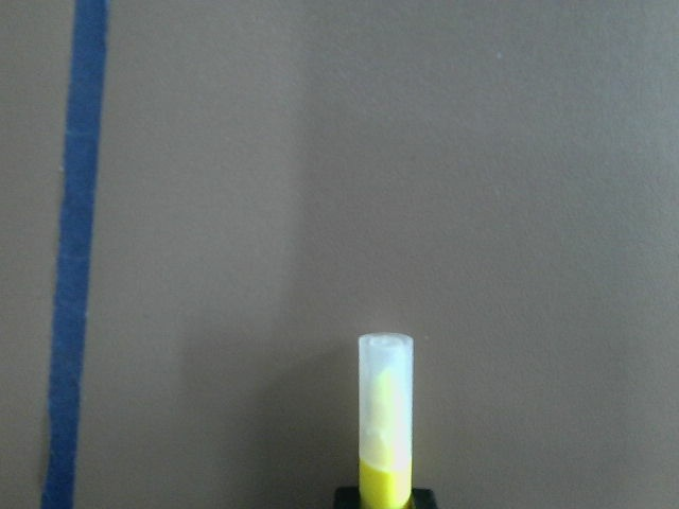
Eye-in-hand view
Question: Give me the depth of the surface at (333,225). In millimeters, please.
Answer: 147 millimetres.

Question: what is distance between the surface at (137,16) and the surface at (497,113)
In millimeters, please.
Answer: 108 millimetres.

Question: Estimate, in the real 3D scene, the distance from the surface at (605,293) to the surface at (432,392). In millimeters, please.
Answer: 61 millimetres.

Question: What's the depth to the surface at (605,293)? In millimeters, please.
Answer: 150 millimetres.

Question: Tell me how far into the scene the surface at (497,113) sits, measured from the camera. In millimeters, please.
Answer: 145 millimetres.

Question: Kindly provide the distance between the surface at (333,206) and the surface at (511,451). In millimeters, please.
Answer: 95 millimetres.

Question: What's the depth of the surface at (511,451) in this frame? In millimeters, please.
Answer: 155 millimetres.

